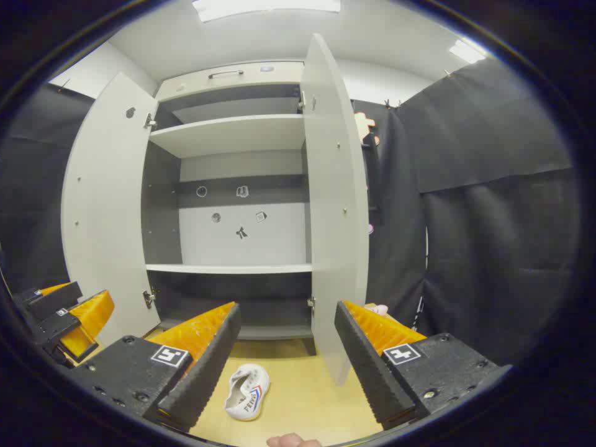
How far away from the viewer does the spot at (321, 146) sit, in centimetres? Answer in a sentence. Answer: Measured from the camera, the spot at (321, 146) is 33.8 cm away.
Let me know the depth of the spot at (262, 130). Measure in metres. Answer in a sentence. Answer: Measured from the camera, the spot at (262, 130) is 0.554 m away.
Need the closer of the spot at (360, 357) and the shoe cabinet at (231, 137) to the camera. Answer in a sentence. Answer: Between the spot at (360, 357) and the shoe cabinet at (231, 137), the one closer to the camera is the spot at (360, 357).
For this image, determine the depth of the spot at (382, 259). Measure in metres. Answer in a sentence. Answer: Seen from the camera, the spot at (382, 259) lies at a depth of 1.012 m.
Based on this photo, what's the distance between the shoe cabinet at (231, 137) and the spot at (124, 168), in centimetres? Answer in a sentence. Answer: The shoe cabinet at (231, 137) and the spot at (124, 168) are 36.1 cm apart.
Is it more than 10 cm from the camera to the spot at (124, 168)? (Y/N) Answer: Y
